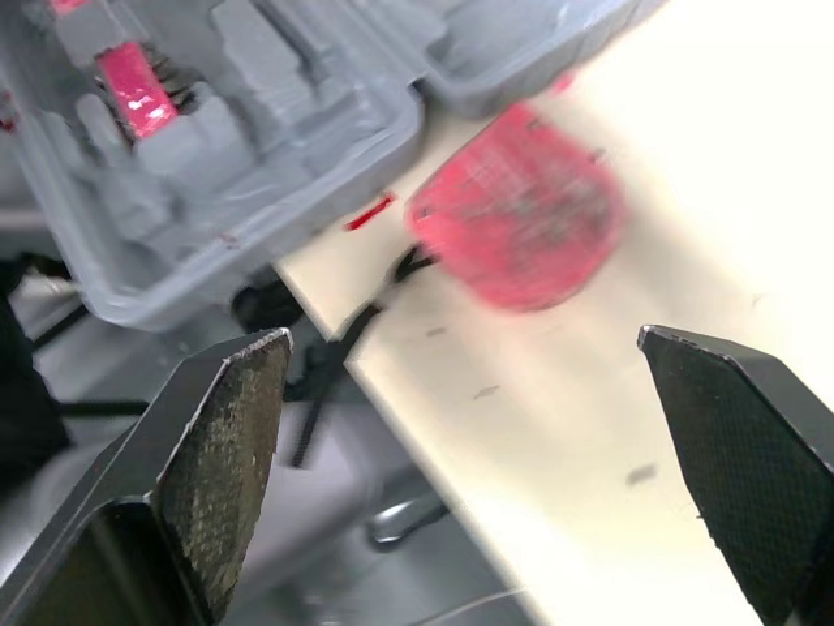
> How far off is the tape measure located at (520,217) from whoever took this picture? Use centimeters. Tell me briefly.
In this image, the depth of the tape measure located at (520,217) is roughly 15.5 centimeters.
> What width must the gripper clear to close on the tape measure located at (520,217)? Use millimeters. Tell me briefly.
In reality, the tape measure located at (520,217) is 58 millimeters wide.
